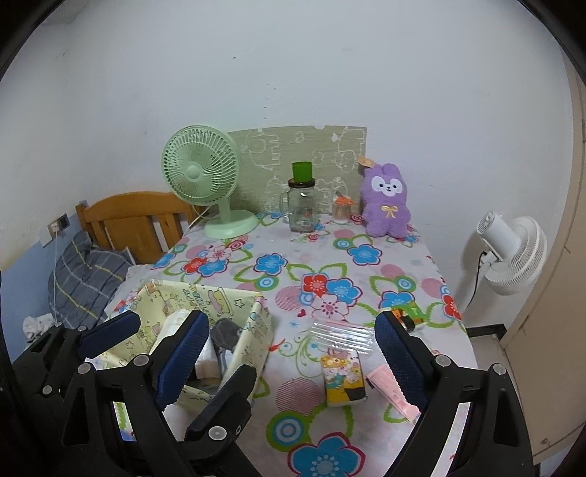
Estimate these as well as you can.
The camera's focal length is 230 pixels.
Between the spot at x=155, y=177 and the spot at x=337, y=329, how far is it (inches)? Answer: 33.9 in
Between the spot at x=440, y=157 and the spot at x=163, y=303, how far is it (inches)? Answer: 32.4 in
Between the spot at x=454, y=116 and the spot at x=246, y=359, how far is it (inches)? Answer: 32.1 in
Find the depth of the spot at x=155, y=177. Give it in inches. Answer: 29.8 in
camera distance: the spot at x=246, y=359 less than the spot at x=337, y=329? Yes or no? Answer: yes
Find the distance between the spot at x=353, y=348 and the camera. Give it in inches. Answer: 11.9 in
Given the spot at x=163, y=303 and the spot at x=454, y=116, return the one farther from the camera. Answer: the spot at x=454, y=116
